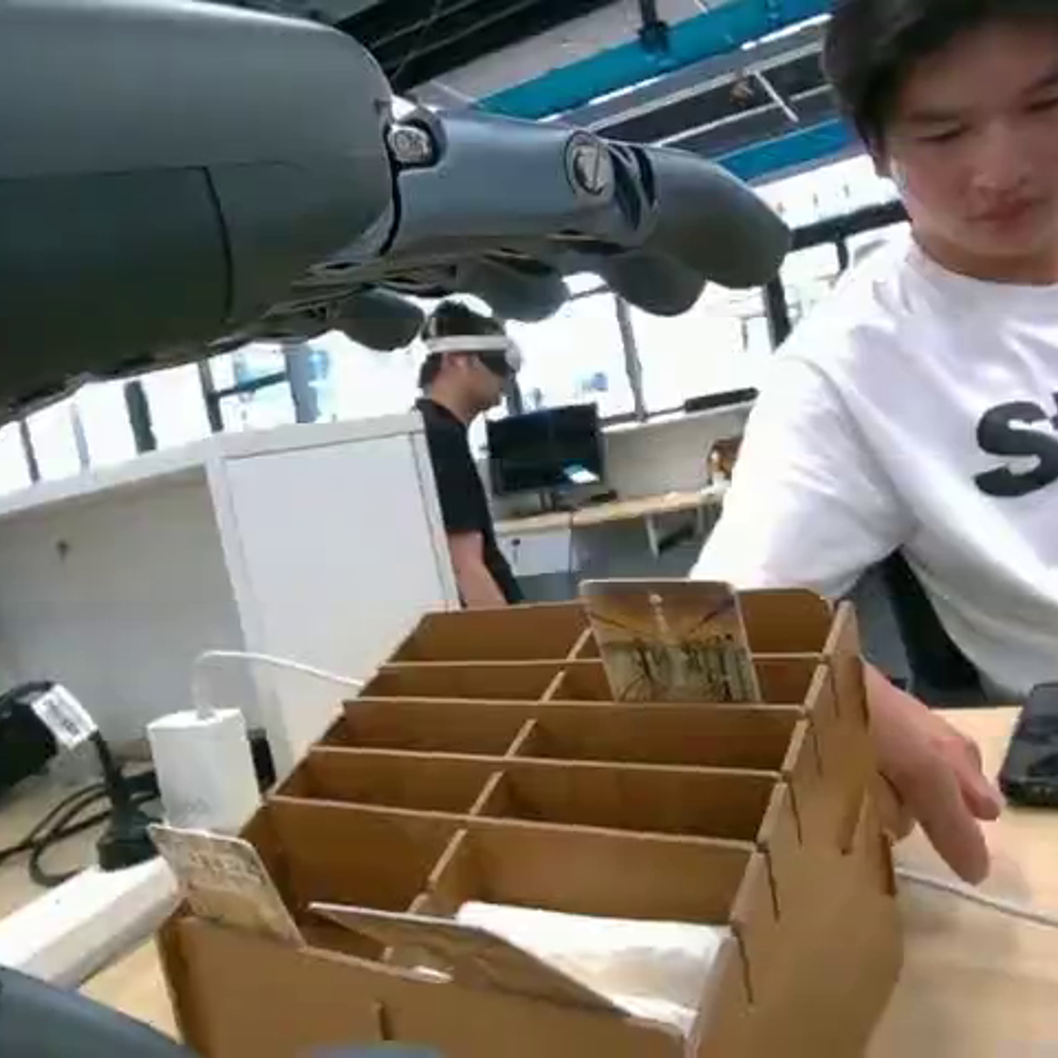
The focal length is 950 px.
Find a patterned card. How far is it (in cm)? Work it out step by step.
Pixel: (666, 640)
Opposite edges: (596, 640), (746, 640)
Span in the image = 746 - 596 = 150 px
Actual span ≈ 5.1 cm
Depth = focal length × actual span / span in the image = 950 × 5.1 / 150 = 32.3 cm
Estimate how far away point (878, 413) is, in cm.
70.6
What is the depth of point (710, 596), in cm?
29.0
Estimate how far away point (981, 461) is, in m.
0.682
